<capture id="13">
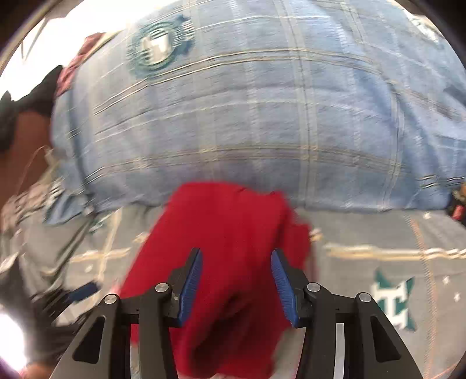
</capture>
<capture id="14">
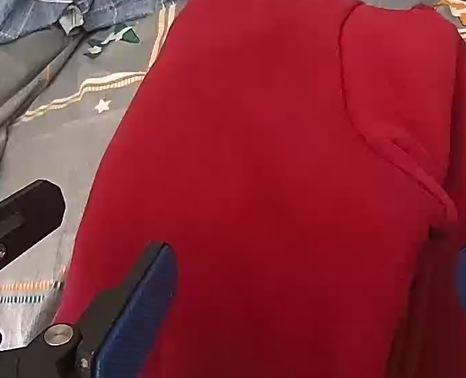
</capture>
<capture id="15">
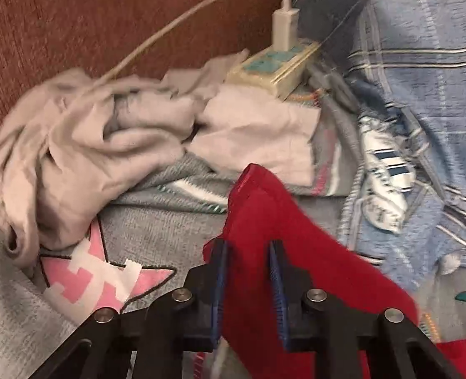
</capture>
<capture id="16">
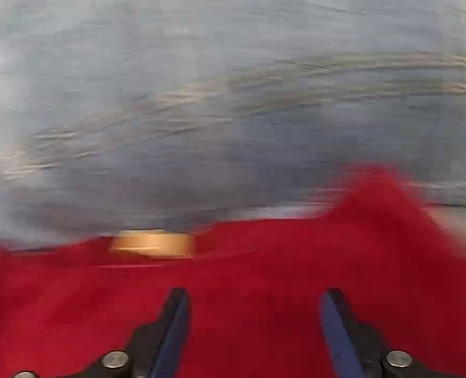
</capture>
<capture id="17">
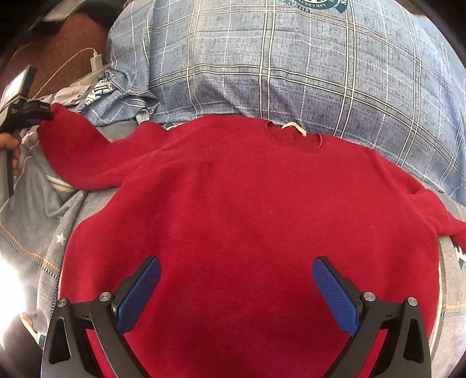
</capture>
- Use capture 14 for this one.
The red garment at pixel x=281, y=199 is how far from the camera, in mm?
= 148
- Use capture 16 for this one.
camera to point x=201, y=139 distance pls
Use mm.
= 188
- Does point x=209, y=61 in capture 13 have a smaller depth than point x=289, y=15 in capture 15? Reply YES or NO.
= YES.
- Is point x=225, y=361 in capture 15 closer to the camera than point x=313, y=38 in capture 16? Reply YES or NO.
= YES.
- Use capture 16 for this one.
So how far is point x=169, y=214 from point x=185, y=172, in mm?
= 44
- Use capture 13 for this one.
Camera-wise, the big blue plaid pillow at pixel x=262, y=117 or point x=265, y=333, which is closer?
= point x=265, y=333
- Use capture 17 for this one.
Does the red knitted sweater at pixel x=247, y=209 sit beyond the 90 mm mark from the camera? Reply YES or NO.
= YES.
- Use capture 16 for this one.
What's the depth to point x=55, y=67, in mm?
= 174
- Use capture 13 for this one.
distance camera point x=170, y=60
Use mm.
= 214
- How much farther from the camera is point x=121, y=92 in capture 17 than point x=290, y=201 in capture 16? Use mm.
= 67
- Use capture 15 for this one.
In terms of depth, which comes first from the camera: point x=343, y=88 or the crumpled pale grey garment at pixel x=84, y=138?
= crumpled pale grey garment at pixel x=84, y=138
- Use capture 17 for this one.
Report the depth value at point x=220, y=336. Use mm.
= 92
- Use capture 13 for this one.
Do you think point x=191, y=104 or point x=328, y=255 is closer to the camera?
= point x=328, y=255
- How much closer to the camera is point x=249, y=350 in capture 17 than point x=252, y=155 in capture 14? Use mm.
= 82
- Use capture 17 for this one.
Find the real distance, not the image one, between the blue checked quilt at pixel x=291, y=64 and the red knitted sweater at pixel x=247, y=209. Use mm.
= 268
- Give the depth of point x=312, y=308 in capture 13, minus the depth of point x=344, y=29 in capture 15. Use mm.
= -165
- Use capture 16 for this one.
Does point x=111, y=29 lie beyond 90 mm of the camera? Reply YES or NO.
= YES.
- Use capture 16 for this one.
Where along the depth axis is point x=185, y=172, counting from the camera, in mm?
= 204
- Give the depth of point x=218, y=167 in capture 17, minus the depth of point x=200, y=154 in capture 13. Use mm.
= -88
